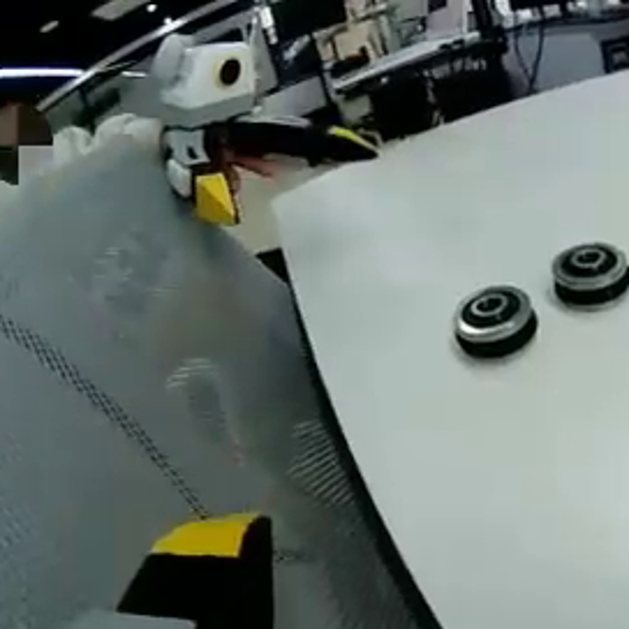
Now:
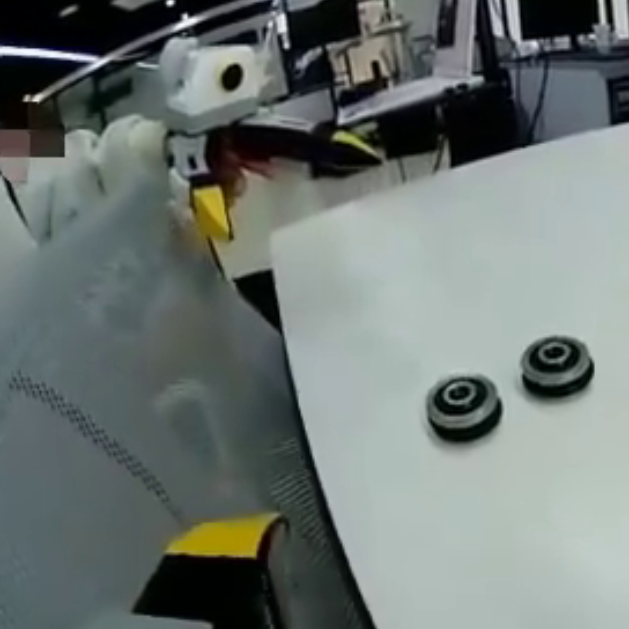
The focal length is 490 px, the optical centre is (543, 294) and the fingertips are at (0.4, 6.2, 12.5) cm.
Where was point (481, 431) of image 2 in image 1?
[514, 345]
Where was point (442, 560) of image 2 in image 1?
[480, 487]
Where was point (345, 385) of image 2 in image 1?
[361, 320]
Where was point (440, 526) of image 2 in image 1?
[475, 449]
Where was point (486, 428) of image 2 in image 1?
[520, 342]
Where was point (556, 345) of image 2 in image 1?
[589, 251]
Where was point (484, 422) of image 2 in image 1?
[517, 334]
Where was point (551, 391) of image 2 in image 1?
[587, 298]
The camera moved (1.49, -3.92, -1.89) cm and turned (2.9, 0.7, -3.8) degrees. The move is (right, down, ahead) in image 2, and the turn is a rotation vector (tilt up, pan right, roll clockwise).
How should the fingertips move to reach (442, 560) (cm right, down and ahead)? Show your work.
In image 1: (480, 487)
Lens distortion: too large to triangulate
Depth ≈ 20.0 cm
Right of the camera ≈ -4.7 cm
Down from the camera ≈ 12.4 cm
From the fingertips = (right, down, depth) - fingertips = (-4.7, 12.4, 20.0) - (0.4, 6.2, 12.5) = (-5.1, 6.2, 7.5) cm
Between the fingers? no
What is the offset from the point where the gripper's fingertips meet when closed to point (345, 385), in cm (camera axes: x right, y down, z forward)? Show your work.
In image 1: (361, 320)
Lens distortion: too large to triangulate
Depth ≈ 31.8 cm
Right of the camera ≈ -13.8 cm
Down from the camera ≈ 6.3 cm
From the fingertips = (right, down, depth) - fingertips = (-13.8, 6.3, 31.8) - (0.4, 6.2, 12.5) = (-14.2, 0.1, 19.3) cm
Between the fingers? no
